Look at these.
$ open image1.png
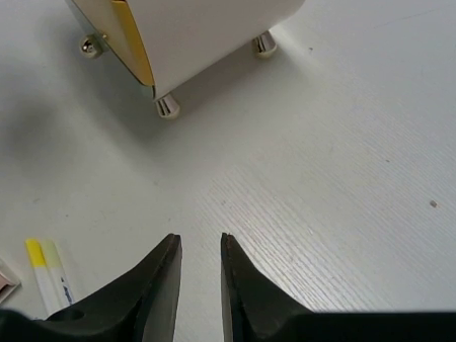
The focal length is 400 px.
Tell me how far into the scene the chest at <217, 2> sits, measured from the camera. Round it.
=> 29 centimeters
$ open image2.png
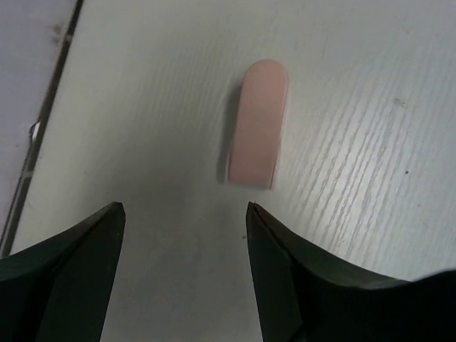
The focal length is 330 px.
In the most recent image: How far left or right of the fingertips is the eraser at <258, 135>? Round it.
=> 4 centimeters right
